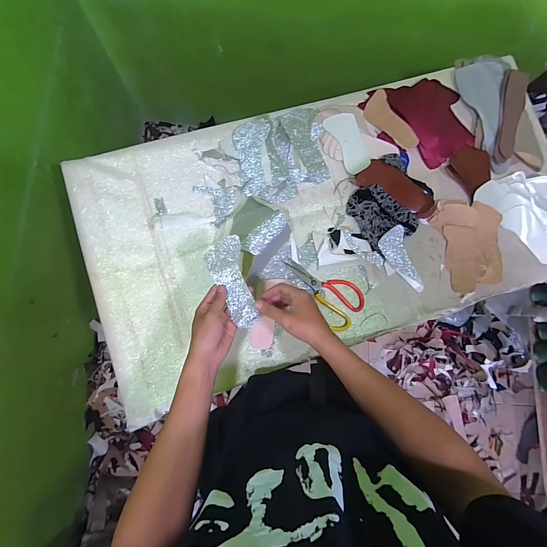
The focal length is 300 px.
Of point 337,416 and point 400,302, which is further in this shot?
point 400,302

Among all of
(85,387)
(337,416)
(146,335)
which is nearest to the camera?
(337,416)

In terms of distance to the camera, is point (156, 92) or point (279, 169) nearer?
point (279, 169)

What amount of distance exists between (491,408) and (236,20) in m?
1.976

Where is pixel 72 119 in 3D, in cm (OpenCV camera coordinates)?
(-63.9, -48.8, 93.9)

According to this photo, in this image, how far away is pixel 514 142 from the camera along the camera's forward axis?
748mm

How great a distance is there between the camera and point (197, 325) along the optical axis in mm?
480

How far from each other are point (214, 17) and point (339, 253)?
885mm

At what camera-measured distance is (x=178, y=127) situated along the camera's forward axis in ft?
4.915

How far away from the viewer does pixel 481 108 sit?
75.1 cm

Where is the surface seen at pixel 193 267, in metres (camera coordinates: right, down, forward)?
(-0.185, -0.015, 0.685)

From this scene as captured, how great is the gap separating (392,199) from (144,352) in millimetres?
672

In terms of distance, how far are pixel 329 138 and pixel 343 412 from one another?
618 mm

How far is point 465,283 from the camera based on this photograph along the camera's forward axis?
715 mm

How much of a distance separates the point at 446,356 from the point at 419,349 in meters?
0.141

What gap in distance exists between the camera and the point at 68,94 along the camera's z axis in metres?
0.906

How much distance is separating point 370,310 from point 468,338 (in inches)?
43.36

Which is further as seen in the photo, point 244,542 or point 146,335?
point 146,335

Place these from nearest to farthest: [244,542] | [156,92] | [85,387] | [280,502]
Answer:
1. [244,542]
2. [280,502]
3. [85,387]
4. [156,92]

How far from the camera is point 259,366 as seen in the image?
668 millimetres

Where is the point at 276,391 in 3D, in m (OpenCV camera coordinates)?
(0.005, 0.209, 0.523)

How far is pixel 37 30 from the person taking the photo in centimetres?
75.2

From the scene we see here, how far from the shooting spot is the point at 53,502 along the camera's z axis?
101.9 centimetres
